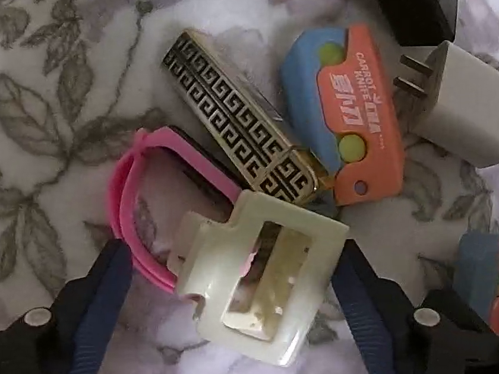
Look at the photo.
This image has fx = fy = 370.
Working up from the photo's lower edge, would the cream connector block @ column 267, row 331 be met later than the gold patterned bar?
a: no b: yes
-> a
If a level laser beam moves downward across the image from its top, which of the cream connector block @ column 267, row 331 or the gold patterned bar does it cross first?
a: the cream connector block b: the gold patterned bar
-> b
